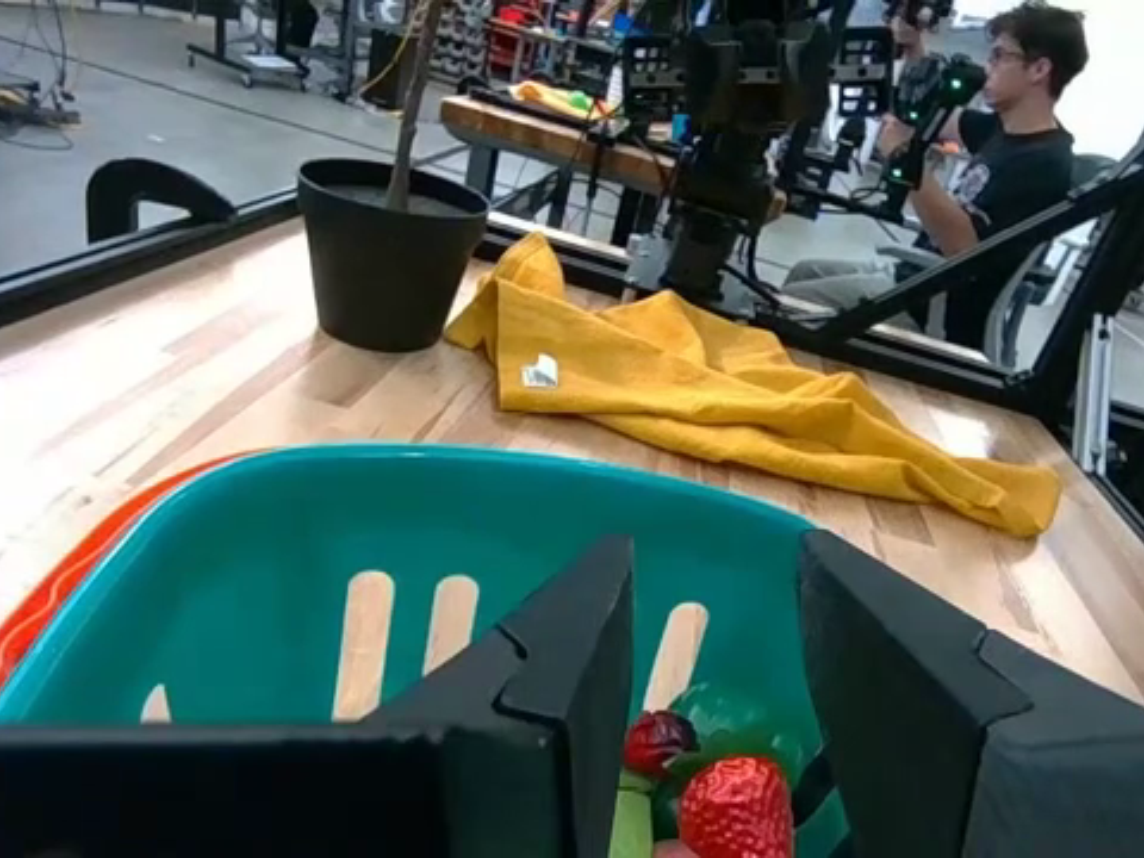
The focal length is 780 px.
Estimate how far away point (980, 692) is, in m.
0.063
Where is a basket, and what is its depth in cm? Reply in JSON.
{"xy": [301, 582], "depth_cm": 23.1}
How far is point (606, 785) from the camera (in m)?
0.082
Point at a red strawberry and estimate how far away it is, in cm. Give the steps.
Position in the image: (735, 801)
Edge pixels: (680, 806), (790, 806)
Span in pixels = 790 − 680 = 110 px
True span ≈ 3.0 cm
Distance = focal length × true span ÷ span in pixels = 780 × 3.0 ÷ 110 = 21.3 cm
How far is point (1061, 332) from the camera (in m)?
0.729
